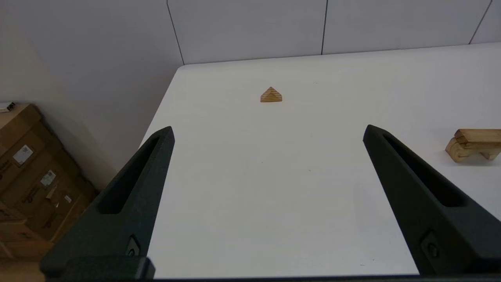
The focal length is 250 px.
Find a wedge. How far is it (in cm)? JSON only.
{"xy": [271, 95], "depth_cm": 55.8}
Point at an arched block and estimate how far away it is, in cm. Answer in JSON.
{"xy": [456, 150], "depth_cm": 39.5}
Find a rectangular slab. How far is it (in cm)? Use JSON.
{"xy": [478, 136], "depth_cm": 37.5}
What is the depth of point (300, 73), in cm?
64.1
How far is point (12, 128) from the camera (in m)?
0.837
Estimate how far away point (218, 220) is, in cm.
35.5
